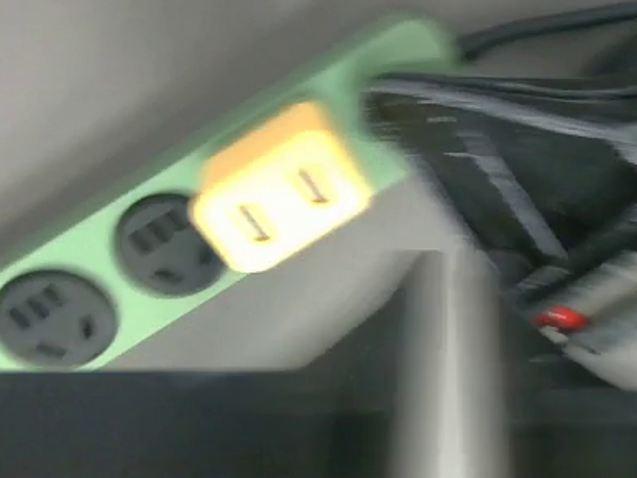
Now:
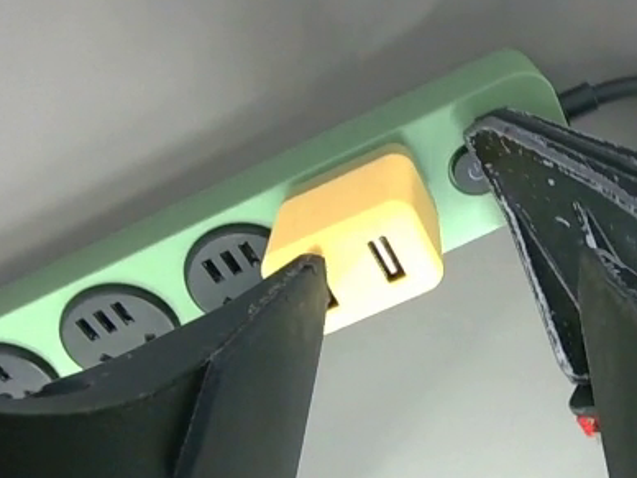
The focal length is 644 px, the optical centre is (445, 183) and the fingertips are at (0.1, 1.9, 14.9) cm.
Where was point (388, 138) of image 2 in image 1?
[292, 95]
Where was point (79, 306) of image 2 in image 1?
[8, 296]
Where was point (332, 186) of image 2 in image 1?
[251, 138]
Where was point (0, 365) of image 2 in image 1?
out of view
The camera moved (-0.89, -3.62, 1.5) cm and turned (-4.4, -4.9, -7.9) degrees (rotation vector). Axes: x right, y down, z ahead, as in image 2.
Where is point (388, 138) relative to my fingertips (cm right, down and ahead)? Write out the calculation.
Same point in image 1: (292, 95)
Lens distortion: small
Corrected for the turn = (292, 95) rotated by (4.4, 4.9, 7.9) degrees = (364, 29)
Disparity in y = 29 − 138 = -109 px
Pixels from centre = 29 − 183 = -154 px
Depth = (focal length × move down − pixels from centre × move ahead) ÷ disparity = (644 × (-3.62) − (-154) × 1.5) ÷ (-109) = (-2331.28 − (-231)) ÷ (-109) = -2100.28 ÷ (-109) = 19.3 cm
Right of the camera = (x − centre x) × depth ÷ focal length = (388 − 445) × 19.3 ÷ 644 = -1.7 cm
Down from the camera = (y − centre y) × depth ÷ focal length = (138 − 183) × 19.3 ÷ 644 = -1.3 cm
Offset = (right, down, depth) − fingertips = (-1.7, -1.3, 19.3) − (0.1, 1.9, 14.9) = (-1.8, -3.2, 4.4) cm
Is that point where the fingertips would close? no
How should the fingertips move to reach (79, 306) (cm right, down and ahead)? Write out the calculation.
Same point in image 1: (8, 296)
Lens distortion: small
Corrected for the turn = (8, 296) rotated by (4.4, 4.9, 7.9) degrees = (79, 188)
Disparity in y = 188 − 306 = -118 px
Pixels from centre = 188 − 183 = 5 px
Depth = (focal length × move down − pixels from centre × move ahead) ÷ disparity = (644 × (-3.62) − 5 × 1.5) ÷ (-118) = (-2331.28 − 7.5) ÷ (-118) = -2338.78 ÷ (-118) = 19.8 cm
Right of the camera = (x − centre x) × depth ÷ focal length = (79 − 445) × 19.8 ÷ 644 = -11.3 cm
Down from the camera = (y − centre y) × depth ÷ focal length = (306 − 183) × 19.8 ÷ 644 = 3.8 cm
Offset = (right, down, depth) − fingertips = (-11.3, 3.8, 19.8) − (0.1, 1.9, 14.9) = (-11.4, 1.9, 4.9) cm
Is that point where the fingertips would close? no
